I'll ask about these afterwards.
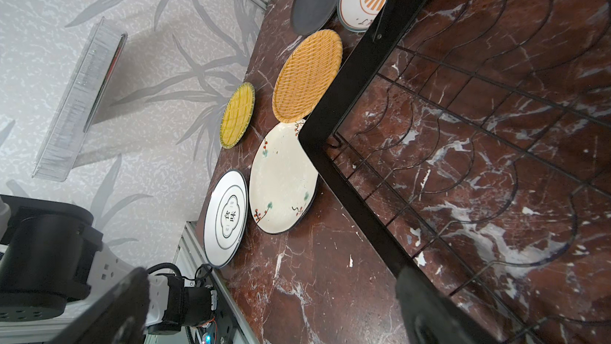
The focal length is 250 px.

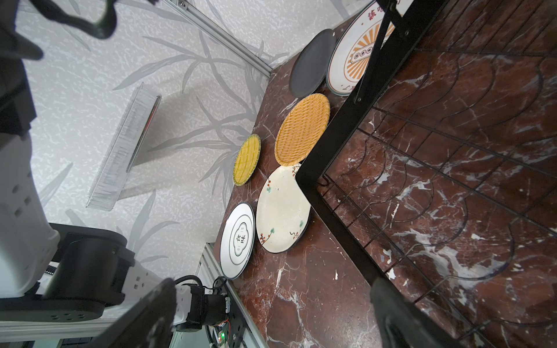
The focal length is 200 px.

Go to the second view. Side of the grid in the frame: right.
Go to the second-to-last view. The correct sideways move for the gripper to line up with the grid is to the right.
